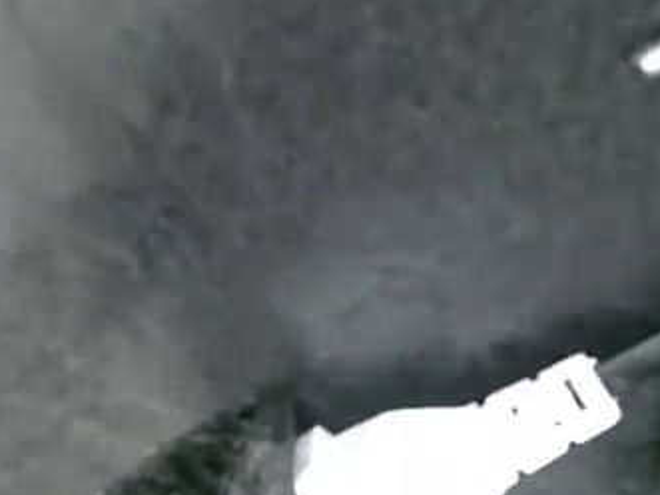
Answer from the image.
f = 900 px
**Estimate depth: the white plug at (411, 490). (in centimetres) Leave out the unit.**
11.3

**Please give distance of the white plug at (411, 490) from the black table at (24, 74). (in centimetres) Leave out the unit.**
6.7

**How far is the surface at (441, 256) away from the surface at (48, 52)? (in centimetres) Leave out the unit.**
4.9

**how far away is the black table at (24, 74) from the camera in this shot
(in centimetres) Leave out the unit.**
10.0

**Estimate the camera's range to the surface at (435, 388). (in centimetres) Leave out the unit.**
11.5

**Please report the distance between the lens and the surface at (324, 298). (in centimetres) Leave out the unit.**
11.1

